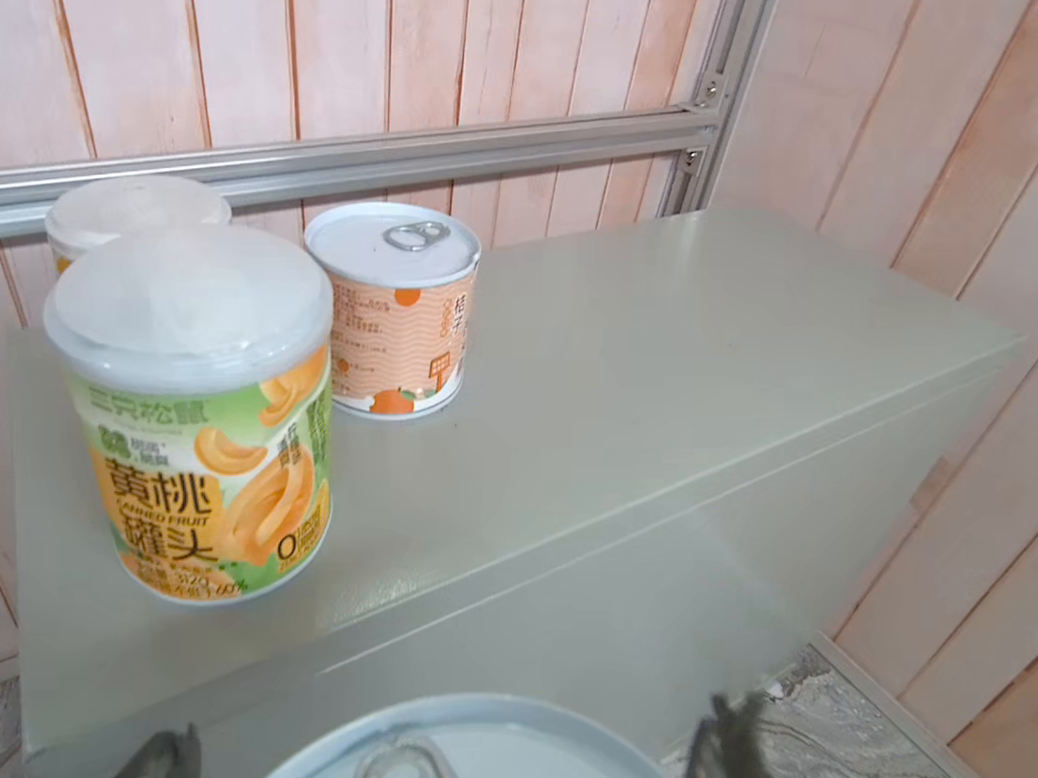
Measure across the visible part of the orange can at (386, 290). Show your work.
Physical span ≈ 9.4 cm
Edges: (373, 412), (397, 203)
Apparent span = √((397 − 373)² + (412 − 203)²) = 210 px
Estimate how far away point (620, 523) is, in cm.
25.1
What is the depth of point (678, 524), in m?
0.28
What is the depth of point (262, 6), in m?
0.42
